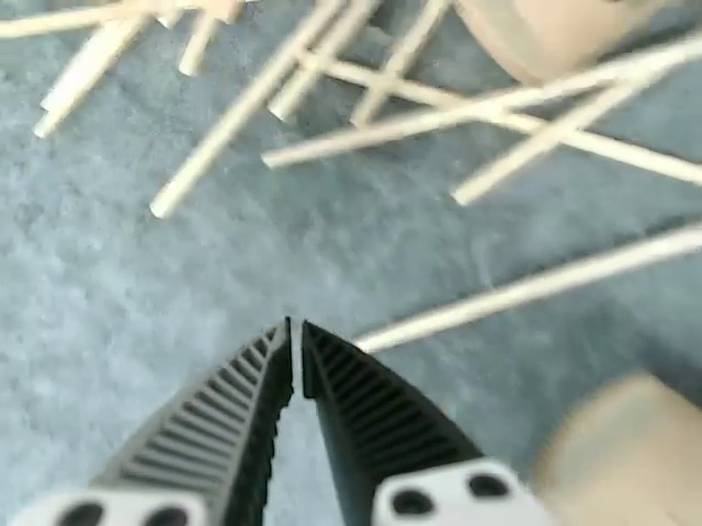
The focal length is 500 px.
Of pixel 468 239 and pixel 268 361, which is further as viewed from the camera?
pixel 468 239

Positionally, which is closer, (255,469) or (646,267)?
(255,469)

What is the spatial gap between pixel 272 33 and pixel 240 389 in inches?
4.18

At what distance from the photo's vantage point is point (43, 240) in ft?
0.582

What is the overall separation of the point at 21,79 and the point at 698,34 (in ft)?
0.687

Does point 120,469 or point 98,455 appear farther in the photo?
point 98,455

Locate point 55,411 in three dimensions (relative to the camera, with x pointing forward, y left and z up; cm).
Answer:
(19.0, 10.8, -5.7)

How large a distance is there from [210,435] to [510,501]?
0.167 ft

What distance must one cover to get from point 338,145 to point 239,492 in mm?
107

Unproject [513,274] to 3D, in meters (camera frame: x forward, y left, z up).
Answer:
(0.160, -0.055, -0.004)

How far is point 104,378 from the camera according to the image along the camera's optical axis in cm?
18.4

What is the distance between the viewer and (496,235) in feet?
0.519

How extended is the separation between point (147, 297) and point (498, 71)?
0.136 m

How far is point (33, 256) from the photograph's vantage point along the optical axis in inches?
7.08

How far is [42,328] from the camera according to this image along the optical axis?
184 millimetres

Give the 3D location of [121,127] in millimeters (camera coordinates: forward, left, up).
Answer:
(163, 71, 43)

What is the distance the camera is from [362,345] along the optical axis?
0.563ft

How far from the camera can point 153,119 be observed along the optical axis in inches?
6.32

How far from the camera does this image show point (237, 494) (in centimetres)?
8.0

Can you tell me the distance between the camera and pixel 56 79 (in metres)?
0.163

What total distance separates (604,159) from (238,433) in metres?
0.130
